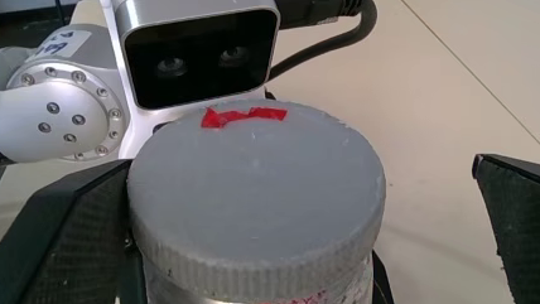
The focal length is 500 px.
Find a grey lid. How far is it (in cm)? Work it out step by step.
Location: (255, 211)
Edges: (130, 201), (384, 201)
Span in pixels = 384 - 130 = 254 px
True span ≈ 4.3 cm
Depth = focal length · true span / span in pixels = 500 · 4.3 / 254 = 8.5 cm
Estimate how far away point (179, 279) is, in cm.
7.8
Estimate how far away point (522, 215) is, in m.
0.08
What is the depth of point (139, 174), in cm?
9.1
